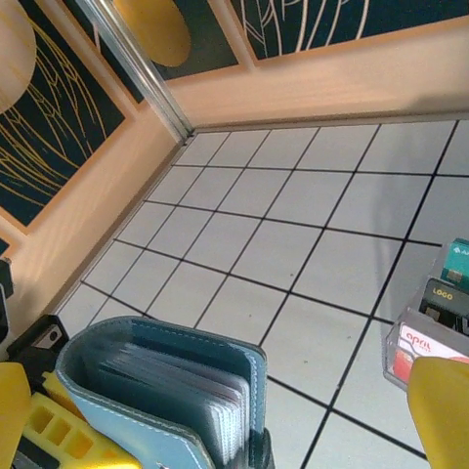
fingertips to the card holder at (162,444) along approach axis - 0.7 inches
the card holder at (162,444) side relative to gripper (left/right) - left
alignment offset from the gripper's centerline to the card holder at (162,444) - 0.7 inches to the left / 1.9 inches down
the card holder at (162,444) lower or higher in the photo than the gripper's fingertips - lower
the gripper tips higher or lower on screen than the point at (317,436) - higher
